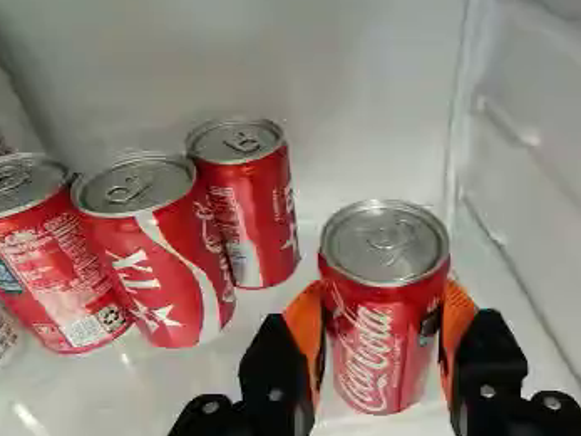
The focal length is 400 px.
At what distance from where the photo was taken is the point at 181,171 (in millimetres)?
220

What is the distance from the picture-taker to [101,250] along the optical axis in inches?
8.26

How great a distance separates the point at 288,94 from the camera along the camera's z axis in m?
0.299

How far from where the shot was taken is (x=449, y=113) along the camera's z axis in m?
0.309

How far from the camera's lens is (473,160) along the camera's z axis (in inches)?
12.51

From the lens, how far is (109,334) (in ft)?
0.851

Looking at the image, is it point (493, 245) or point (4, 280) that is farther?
point (493, 245)

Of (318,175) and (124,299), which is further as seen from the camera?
(318,175)

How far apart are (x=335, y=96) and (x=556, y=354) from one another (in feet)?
0.772

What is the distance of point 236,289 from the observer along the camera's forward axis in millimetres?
307

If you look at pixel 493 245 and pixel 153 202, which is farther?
pixel 493 245

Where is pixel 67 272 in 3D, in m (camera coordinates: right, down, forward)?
(-0.108, 0.028, 0.228)

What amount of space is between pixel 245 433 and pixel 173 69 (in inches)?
9.47

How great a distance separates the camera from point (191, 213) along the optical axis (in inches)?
8.32

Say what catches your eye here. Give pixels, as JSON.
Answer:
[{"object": "red soda can", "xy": [377, 342]}]

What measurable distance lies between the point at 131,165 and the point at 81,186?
2.5cm

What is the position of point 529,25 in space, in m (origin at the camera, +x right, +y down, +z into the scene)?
(0.146, -0.119, 0.222)

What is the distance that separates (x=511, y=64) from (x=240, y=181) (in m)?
0.194
